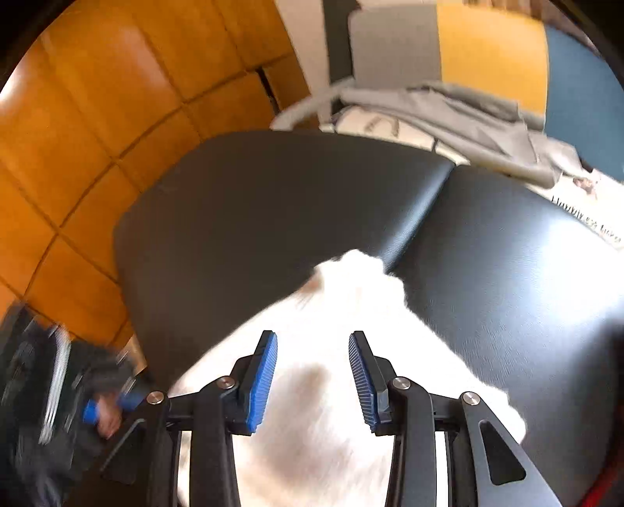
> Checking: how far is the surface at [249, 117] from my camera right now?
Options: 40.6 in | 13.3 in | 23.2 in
40.6 in
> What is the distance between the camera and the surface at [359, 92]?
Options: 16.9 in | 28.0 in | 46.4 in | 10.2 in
28.0 in
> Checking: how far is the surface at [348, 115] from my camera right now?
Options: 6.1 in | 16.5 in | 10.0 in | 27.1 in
27.1 in
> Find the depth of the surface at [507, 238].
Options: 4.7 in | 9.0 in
9.0 in
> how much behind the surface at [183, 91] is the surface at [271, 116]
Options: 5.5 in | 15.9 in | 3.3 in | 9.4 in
15.9 in
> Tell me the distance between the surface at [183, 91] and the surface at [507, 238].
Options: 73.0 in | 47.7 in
47.7 in
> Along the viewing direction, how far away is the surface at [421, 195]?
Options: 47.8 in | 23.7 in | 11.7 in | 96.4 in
11.7 in
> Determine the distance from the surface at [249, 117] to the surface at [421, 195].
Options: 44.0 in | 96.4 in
44.0 in
